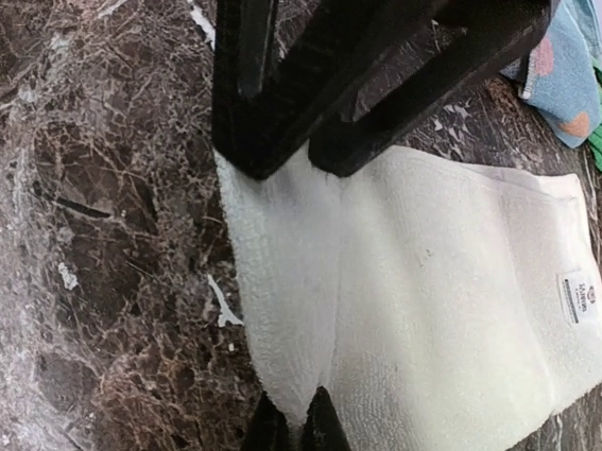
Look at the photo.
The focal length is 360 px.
is the spot at 126,433 closer than 15cm to the camera yes
how far away is the spot at 414,168 from the camera in this shot 14.2cm
Give the depth of the spot at 388,391 relative to the camera. 10.2cm
For this photo, is the spot at 457,56 or the spot at 313,233 closer to the camera? the spot at 457,56
How far away does the spot at 555,327 sit from the point where this was shot? 14.4cm
Compute the depth of the spot at 134,412 in camera coordinates. 8.2cm
If you stretched a string from the spot at 457,56 straight to the spot at 126,433, how long would it be? 13.0cm
